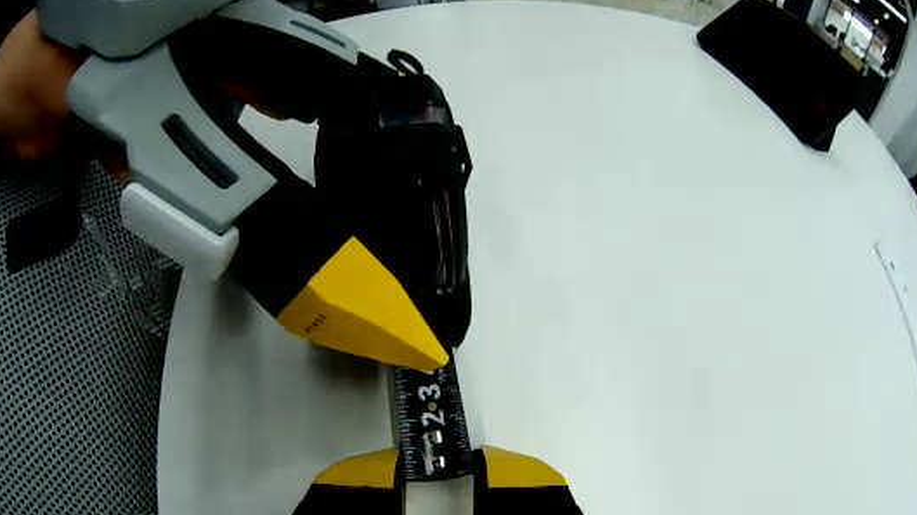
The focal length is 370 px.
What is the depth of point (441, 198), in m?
0.113
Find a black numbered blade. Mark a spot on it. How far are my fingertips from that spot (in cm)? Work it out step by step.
Where the fingertips would meet: pixel (451, 434), depth: about 12.5 cm
Black numbered blade: pixel (434, 443), depth: about 10.8 cm
Forward = object depth - fingertip depth = 10.8 - 12.5 = -1.7 cm
Right of the fingertips: about -0.6 cm
Down from the fingertips: about -0.5 cm
Straight-line distance = sqrt(forward^2 + right^2 + down^2) = sqrt((-1.7)^2 + (-0.6)^2 + (-0.5)^2) = 1.9 cm
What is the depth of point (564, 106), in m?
0.233
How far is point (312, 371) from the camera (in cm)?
14.7
